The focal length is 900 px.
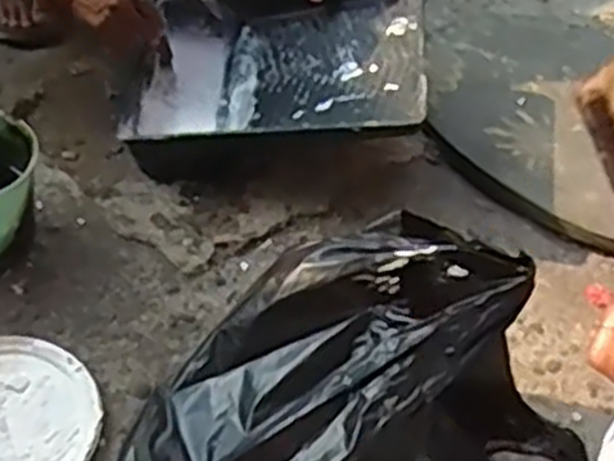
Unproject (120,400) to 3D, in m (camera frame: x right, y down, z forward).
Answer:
(-0.181, 0.164, 0.866)

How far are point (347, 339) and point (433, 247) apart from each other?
0.338ft

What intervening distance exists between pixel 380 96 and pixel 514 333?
305mm

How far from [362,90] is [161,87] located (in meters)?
0.259

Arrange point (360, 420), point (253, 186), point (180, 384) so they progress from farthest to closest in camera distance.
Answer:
point (253, 186) > point (180, 384) > point (360, 420)

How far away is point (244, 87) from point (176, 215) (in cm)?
19.8

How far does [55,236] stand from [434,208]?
17.70 inches

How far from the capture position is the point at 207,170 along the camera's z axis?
1.048 metres

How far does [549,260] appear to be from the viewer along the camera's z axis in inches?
42.01

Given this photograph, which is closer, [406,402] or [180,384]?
[406,402]

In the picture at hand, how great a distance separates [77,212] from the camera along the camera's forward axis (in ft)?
3.324

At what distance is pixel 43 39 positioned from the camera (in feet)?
3.964

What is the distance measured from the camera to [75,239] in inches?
39.00

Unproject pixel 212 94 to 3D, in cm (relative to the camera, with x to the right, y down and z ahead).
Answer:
(-11.9, -17.2, 112.3)

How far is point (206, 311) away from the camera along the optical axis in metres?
0.950

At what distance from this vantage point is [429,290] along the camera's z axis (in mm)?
717

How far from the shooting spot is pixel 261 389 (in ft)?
2.442

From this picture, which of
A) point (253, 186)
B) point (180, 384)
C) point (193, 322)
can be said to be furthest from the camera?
point (253, 186)

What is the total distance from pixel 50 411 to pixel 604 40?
99.0cm

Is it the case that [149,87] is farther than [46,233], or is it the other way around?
[149,87]

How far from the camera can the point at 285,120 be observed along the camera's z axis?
1053 mm

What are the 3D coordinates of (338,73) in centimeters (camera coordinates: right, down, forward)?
(3.8, -18.9, 108.3)

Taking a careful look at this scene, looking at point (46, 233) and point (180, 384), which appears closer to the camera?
point (180, 384)
